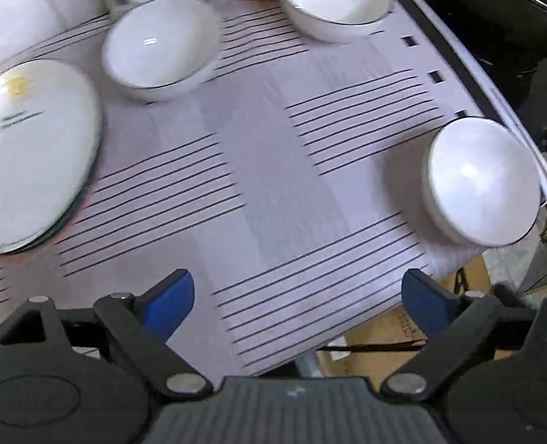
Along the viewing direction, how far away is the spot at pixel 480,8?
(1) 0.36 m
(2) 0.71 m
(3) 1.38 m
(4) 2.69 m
1
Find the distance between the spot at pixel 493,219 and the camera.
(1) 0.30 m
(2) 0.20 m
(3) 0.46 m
1
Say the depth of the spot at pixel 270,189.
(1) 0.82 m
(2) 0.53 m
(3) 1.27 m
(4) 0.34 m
4
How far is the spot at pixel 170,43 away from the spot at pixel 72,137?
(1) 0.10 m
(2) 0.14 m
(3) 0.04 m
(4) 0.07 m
2
